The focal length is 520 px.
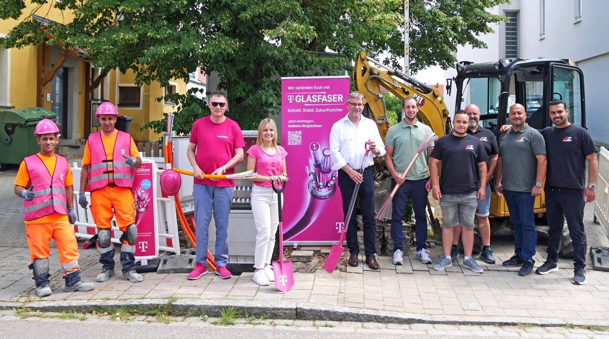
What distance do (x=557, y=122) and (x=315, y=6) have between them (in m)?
4.71

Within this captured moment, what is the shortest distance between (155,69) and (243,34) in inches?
70.3

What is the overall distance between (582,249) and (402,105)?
2.68m

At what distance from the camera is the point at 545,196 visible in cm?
611

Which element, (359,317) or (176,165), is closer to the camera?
(359,317)

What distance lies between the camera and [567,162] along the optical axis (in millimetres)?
5840

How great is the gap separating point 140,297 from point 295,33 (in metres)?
4.38

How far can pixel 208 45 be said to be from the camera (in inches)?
299

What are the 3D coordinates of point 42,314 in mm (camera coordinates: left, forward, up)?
(2455, 4867, -1362)

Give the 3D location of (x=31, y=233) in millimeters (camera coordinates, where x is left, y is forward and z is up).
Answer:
(2738, 5195, -635)

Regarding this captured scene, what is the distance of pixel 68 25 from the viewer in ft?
29.1

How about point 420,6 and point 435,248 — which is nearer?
point 435,248

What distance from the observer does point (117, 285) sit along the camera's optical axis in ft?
18.2

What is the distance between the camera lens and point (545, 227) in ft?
23.3

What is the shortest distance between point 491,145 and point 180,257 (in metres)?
3.97

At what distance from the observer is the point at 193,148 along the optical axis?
577 cm

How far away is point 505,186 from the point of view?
20.8 feet

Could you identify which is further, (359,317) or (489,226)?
(489,226)

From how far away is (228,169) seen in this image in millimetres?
5734

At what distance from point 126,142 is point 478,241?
4.51m

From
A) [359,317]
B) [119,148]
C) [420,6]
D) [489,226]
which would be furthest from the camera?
[420,6]

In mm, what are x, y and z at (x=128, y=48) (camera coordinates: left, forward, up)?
(2869, 8461, 1979)

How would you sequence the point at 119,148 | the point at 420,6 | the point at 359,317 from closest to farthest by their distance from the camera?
the point at 359,317, the point at 119,148, the point at 420,6
